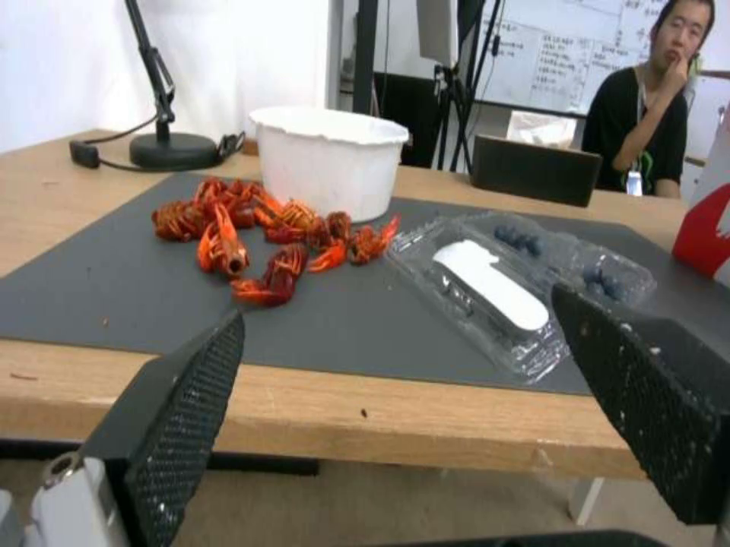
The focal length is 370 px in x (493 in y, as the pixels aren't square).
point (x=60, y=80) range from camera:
752 mm
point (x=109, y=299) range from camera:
305 mm
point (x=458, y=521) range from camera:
1112 mm
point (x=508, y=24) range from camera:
2337 mm
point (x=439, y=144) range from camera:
2407 mm
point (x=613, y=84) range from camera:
1791 mm
